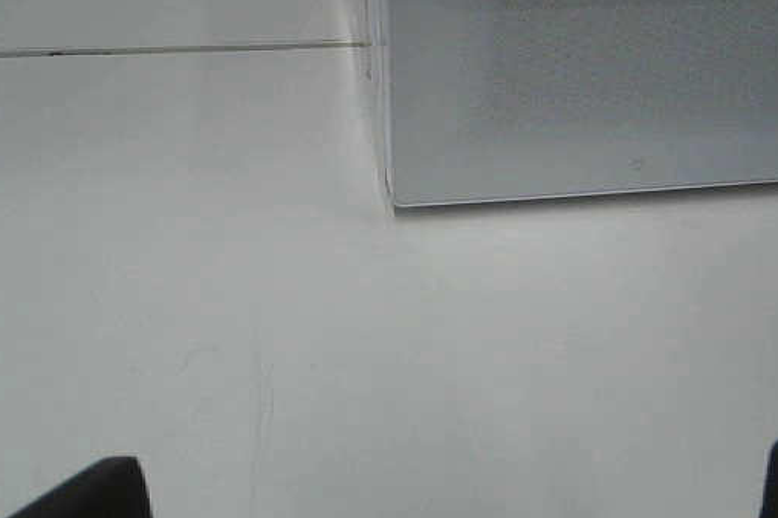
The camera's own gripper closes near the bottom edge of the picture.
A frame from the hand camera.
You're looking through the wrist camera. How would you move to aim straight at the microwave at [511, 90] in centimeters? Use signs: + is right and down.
(+3.3, -3.9)
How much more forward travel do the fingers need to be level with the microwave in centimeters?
37.7
